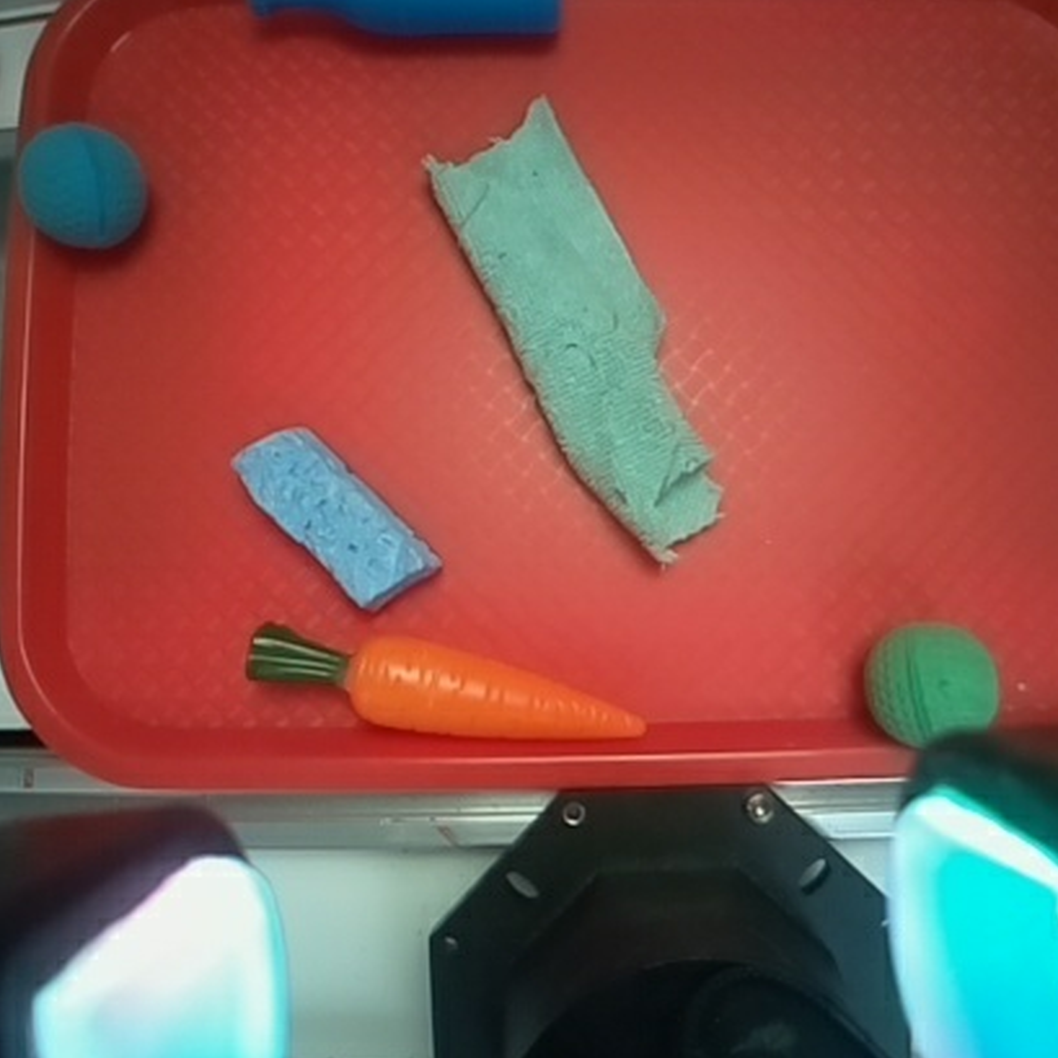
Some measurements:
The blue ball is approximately 4 centimetres in width.
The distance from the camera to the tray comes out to 31 centimetres.
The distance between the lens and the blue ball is 27 centimetres.
